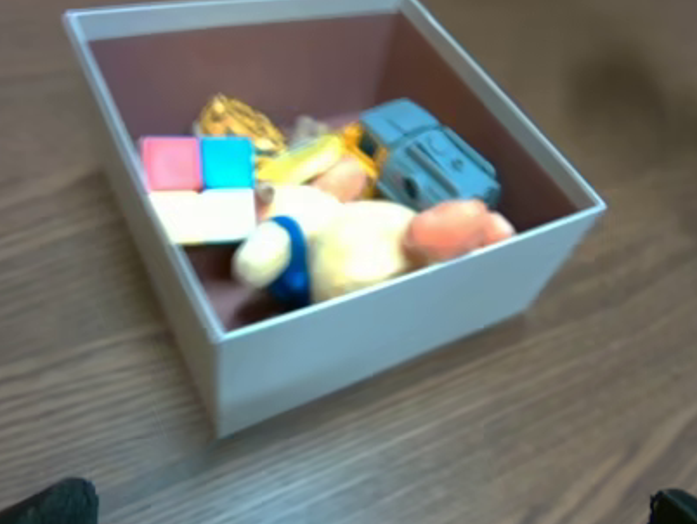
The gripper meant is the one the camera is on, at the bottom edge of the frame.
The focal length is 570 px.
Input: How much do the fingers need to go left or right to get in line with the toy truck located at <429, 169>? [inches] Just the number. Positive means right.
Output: 1
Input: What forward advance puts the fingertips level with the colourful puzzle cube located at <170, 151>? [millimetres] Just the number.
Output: 189
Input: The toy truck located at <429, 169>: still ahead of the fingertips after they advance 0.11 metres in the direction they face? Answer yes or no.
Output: yes
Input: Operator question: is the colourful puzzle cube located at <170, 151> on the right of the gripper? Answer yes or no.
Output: no
